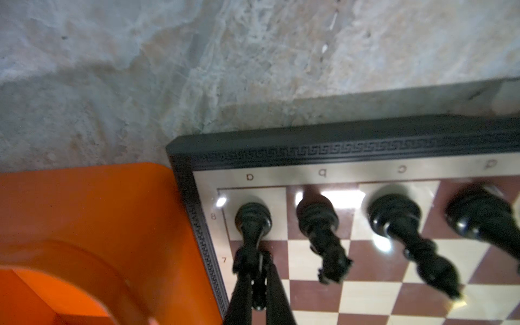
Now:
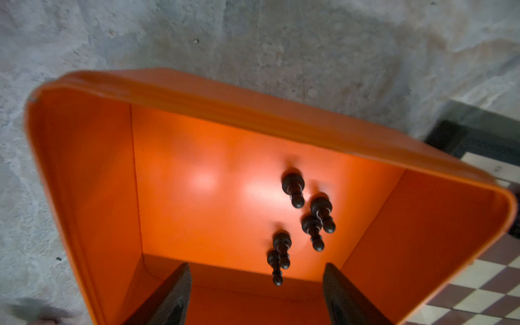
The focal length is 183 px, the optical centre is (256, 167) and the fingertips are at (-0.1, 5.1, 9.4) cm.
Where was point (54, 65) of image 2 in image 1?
out of view
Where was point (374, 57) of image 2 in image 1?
[66, 107]
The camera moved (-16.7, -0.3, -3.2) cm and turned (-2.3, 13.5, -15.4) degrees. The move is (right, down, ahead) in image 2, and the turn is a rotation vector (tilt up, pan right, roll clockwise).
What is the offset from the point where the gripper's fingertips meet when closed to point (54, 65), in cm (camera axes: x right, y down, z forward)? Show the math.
In image 1: out of view, so can't triangulate
Depth by eye ≈ 10.2 cm
Right of the camera ≈ -11.3 cm
Down from the camera ≈ -5.3 cm
Offset = (right, down, depth) - fingertips = (-11.3, -5.3, 10.2) - (-0.1, 5.1, 9.4) = (-11.2, -10.4, 0.8) cm
Between the fingers? no
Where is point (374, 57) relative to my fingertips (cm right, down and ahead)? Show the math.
In image 1: (66, 107)
Lens distortion: small
Without the rotation = (66, 107) rotated by (2.3, -13.5, 15.4) degrees = (-25, 2)
Parallax in x = -25 - 374 = -399 px
Pixels from centre = -25 - 256 = -281 px
Depth = (focal length * move right - pixels from centre * move ahead) / parallax = (183 * (-16.7) - (-281) * (-3.2)) / (-399) = (-3056.1 - 899.2) / (-399) = -3955.3 / (-399) = 9.9 cm
Right of the camera ≈ 6.4 cm
Down from the camera ≈ -5.6 cm
Offset = (right, down, depth) - fingertips = (6.4, -5.6, 9.9) - (-0.1, 5.1, 9.4) = (6.5, -10.7, 0.5) cm
Between the fingers? no
